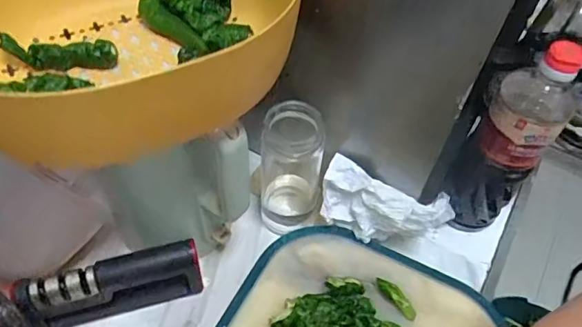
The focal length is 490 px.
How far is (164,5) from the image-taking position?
0.450 m

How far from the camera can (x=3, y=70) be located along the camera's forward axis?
412mm

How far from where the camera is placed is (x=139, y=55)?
441mm

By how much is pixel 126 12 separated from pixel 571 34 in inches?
25.14

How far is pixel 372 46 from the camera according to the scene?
1.826 feet

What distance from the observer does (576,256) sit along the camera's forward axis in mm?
1699

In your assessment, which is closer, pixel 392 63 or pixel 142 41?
pixel 142 41

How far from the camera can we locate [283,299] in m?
0.554

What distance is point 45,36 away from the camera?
0.445 metres

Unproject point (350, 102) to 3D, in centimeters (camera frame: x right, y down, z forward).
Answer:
(7.8, -7.9, 63.5)

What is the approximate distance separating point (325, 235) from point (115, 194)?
0.253m

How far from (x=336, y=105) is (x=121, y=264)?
0.328 m

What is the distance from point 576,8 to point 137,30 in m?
0.533

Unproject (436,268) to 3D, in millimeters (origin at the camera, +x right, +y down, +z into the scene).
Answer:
(177, 127, 593)

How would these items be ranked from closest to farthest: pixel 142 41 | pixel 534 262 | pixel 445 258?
pixel 142 41
pixel 445 258
pixel 534 262

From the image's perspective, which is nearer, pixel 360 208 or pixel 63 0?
pixel 63 0

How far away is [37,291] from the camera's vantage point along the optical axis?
0.490 meters

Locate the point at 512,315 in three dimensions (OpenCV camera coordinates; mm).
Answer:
(409, 281, 903)

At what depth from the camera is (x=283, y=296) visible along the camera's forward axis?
556mm

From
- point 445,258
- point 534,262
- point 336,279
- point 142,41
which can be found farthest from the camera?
point 534,262

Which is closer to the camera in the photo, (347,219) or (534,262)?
(347,219)

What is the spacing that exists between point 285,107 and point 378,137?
7.43 inches

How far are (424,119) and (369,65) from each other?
4.18 inches
